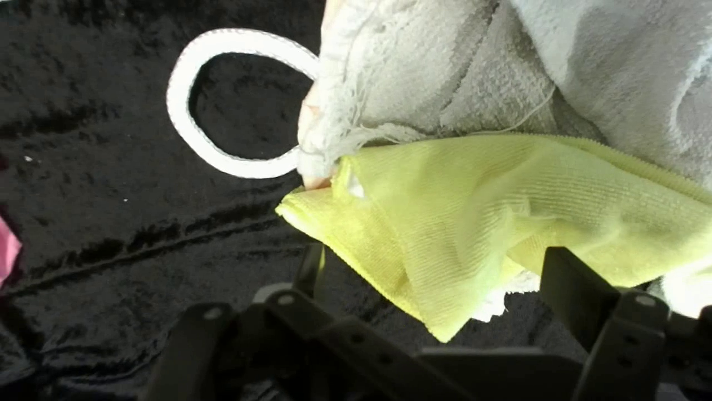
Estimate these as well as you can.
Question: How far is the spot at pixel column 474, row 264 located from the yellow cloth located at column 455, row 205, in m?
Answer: About 0.030 metres

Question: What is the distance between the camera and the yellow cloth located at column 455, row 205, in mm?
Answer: About 199 millimetres

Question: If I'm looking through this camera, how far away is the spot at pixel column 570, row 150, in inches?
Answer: About 7.1 inches

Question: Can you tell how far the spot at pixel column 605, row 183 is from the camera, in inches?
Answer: About 6.6 inches

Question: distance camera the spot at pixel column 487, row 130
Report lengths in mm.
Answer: About 204 millimetres

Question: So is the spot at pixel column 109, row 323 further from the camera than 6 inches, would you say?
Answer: Yes

